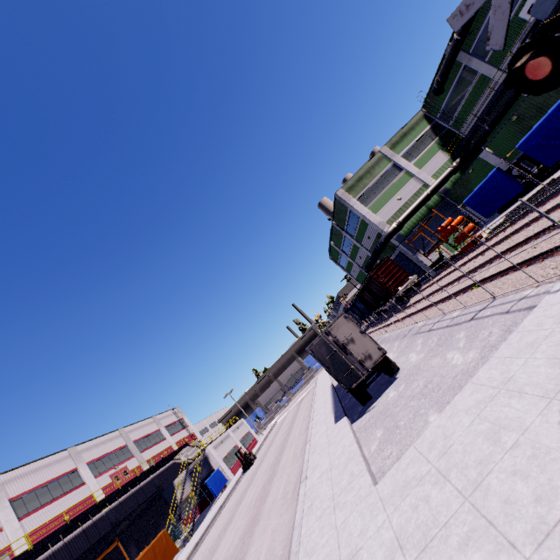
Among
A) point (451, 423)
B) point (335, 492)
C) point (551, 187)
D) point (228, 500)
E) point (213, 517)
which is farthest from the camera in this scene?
point (228, 500)

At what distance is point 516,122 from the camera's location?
21.9 metres

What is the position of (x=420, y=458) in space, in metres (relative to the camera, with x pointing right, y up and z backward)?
(2.90, -3.69, -5.78)

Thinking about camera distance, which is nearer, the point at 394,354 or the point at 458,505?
the point at 458,505

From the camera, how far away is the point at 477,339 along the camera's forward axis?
893 cm

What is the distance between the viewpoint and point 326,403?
68.9ft

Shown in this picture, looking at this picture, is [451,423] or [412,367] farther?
[412,367]

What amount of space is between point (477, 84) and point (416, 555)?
40021mm

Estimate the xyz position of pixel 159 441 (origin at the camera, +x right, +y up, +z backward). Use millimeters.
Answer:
(-18423, -24720, -42875)

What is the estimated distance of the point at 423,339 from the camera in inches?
564

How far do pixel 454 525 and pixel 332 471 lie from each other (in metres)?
6.10

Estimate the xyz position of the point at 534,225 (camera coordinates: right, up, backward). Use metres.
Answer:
(11.61, 2.50, -12.79)

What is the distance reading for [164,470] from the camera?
39062mm

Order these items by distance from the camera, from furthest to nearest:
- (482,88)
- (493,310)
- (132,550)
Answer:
(482,88) → (132,550) → (493,310)

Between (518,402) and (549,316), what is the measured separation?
2540mm

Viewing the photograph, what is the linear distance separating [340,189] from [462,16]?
31821 mm

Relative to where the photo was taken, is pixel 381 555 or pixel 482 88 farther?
pixel 482 88

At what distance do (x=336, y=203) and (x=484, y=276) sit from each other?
26.4 meters

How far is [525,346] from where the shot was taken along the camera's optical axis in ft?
19.3

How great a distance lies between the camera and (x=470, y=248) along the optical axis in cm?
2362

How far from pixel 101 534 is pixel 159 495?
7.38 m

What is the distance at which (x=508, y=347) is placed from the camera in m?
6.38

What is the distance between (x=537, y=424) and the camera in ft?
13.4
